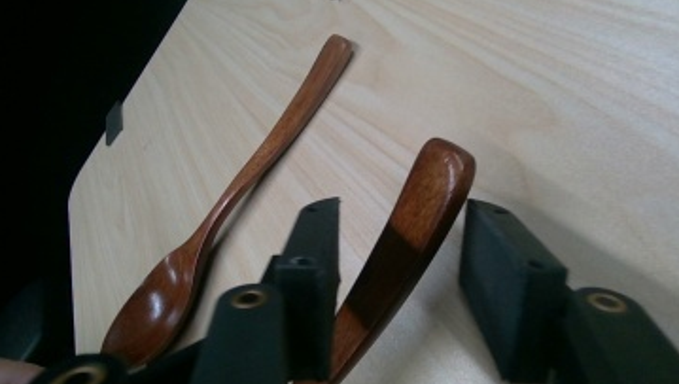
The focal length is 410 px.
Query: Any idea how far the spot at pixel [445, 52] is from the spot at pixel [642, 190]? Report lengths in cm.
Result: ~8.1cm.
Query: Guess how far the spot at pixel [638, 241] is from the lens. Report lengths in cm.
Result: ~8.8cm.
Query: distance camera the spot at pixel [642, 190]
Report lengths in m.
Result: ~0.091m.
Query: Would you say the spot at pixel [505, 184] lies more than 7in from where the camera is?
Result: No.
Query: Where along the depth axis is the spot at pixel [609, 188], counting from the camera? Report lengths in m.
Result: ~0.096m.
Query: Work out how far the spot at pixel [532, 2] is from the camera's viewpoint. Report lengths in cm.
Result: ~12.9cm.
